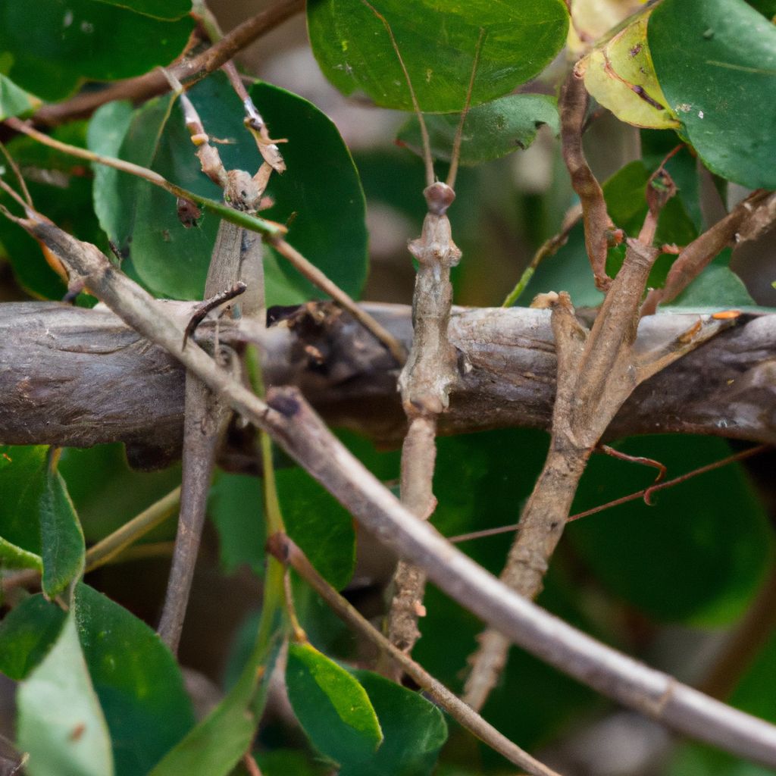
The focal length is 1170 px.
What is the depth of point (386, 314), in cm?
17.9
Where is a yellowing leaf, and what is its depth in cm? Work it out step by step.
Pixel: (627, 78)
Edge pixels: (609, 38), (652, 128)
Size in the image = √((652 − 609)² + (128 − 38)²) = 100 px
Actual size ≈ 1.4 cm
Depth = focal length × actual size / size in the image = 1170 × 1.4 / 100 = 16.4 cm
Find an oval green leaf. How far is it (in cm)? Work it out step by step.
Pixel: (486, 128)
Edge pixels: (405, 143), (556, 114)
Size in the image = √((556 − 405)² + (143 − 114)²) = 154 px
Actual size ≈ 2.3 cm
Depth = focal length × actual size / size in the image = 1170 × 2.3 / 154 = 17.5 cm
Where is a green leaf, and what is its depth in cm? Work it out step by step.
Pixel: (290, 192)
Edge pixels: (97, 181), (362, 206)
Size in the image = √((362 − 97)² + (206 − 181)²) = 266 px
Actual size ≈ 4.2 cm
Depth = focal length × actual size / size in the image = 1170 × 4.2 / 266 = 18.5 cm
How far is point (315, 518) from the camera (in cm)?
18.7
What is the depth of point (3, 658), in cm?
15.5
